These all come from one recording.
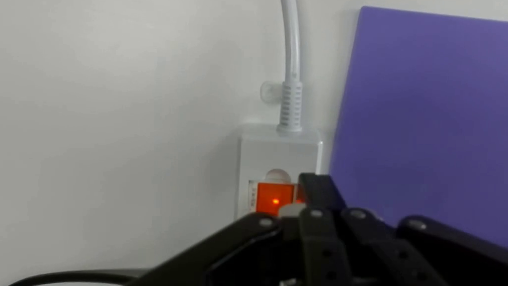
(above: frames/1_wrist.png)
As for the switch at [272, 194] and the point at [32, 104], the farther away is the point at [32, 104].
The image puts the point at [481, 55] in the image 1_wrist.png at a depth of 8.9 in.
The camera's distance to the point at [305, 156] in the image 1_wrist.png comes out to 8.1 in.
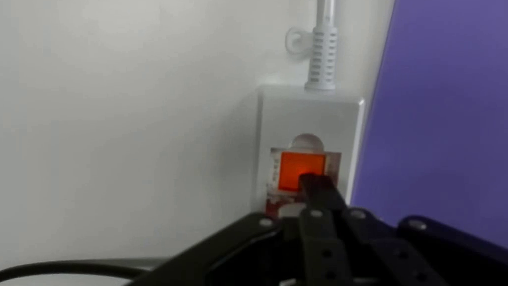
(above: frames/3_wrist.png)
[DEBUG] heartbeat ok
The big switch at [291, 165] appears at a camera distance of 6.8 in.
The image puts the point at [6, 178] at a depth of 8.7 in.
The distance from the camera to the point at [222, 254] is 4.0 in.
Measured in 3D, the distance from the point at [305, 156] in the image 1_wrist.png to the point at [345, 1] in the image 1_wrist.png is 3.8 in.
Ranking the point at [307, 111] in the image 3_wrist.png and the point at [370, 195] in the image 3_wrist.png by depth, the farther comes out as the point at [370, 195] in the image 3_wrist.png.
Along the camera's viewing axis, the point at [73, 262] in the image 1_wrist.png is 10.7 in out.
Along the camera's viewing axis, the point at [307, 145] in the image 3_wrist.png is 6.7 in out.
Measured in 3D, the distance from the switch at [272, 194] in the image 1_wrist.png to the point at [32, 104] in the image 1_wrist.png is 6.8 in.
